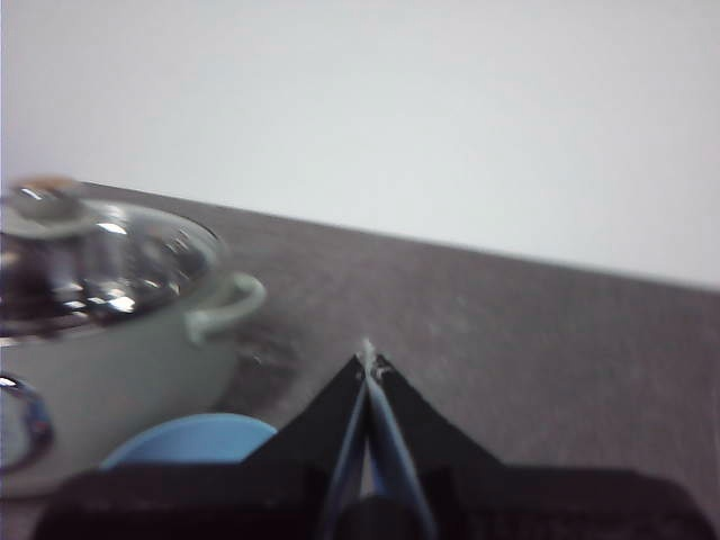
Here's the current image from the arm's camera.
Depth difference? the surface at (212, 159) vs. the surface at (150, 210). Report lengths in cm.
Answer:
Around 44.8 cm
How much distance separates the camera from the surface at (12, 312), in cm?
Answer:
Around 43.6 cm
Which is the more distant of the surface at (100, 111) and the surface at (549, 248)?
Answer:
The surface at (100, 111)
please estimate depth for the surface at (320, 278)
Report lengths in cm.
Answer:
Around 69.3 cm
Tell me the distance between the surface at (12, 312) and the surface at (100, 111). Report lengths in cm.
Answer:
Around 64.5 cm
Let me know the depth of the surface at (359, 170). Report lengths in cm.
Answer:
Around 83.9 cm
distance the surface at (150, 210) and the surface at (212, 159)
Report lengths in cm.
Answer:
Around 47.8 cm
